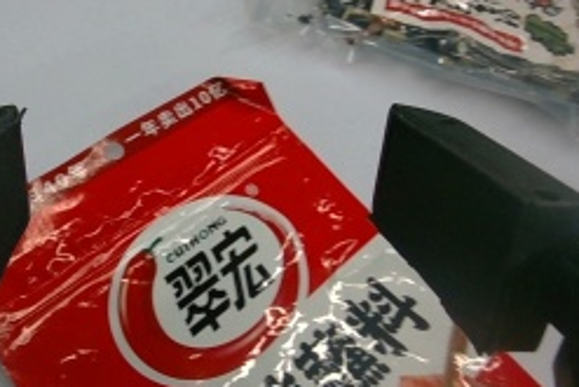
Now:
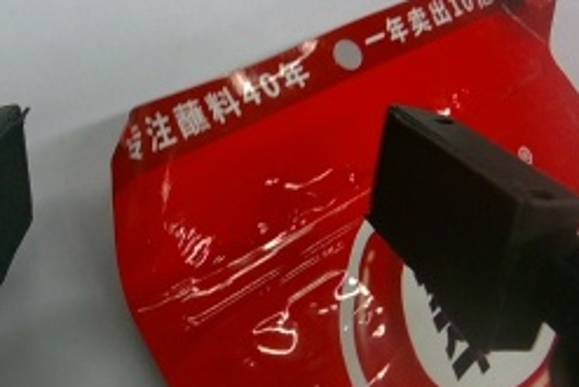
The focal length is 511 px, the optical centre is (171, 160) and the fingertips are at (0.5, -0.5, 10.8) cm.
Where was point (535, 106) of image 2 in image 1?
[265, 156]
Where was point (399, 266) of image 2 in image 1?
[151, 272]
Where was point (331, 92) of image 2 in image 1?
[104, 176]
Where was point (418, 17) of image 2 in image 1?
[166, 116]
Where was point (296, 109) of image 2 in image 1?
[78, 192]
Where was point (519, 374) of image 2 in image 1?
[243, 327]
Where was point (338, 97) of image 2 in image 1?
[108, 178]
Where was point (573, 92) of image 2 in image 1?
[296, 142]
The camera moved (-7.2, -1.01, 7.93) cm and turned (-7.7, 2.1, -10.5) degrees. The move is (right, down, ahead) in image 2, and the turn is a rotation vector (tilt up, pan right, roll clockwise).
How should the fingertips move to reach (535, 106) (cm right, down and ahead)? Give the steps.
In image 1: (265, 156)
Lens distortion: small
Corrected for the turn = (265, 156) rotated by (7.7, -2.1, 10.5) degrees = (252, 103)
Shift in x = 252 − 535 = -283 px
Pixels from centre = 252 − 171 = 81 px
Depth = (focal length × move right − pixels from centre × move ahead) / shift = (511 × (-7.2) − 81 × 7.93) / (-283) = (-3679.2 − 642.33) / (-283) = -4321.53 / (-283) = 15.3 cm
Right of the camera ≈ 11.1 cm
Down from the camera ≈ -1.6 cm
Offset = (right, down, depth) − fingertips = (11.1, -1.6, 15.3) − (0.5, -0.5, 10.8) = (10.6, -1.1, 4.5) cm
Is that point where the fingertips would close? no
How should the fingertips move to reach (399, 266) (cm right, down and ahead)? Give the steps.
In image 1: (151, 272)
Lens distortion: small
Corrected for the turn = (151, 272) rotated by (7.7, -2.1, 10.5) degrees = (119, 195)
Shift in x = 119 − 399 = -280 px
Pixels from centre = 119 − 171 = -52 px
Depth = (focal length × move right − pixels from centre × move ahead) / shift = (511 × (-7.2) − (-52) × 7.93) / (-280) = (-3679.2 − (-412.36)) / (-280) = -3266.84 / (-280) = 11.7 cm
Right of the camera = (x − centre x) × depth / focal length = (399 − 171) × 11.7 / 511 = 5.2 cm
Down from the camera = (y − centre y) × depth / focal length = (266 − 160) × 11.7 / 511 = 2.4 cm
Offset = (right, down, depth) − fingertips = (5.2, 2.4, 11.7) − (0.5, -0.5, 10.8) = (4.7, 2.9, 0.9) cm
Is that point where the fingertips would close? no
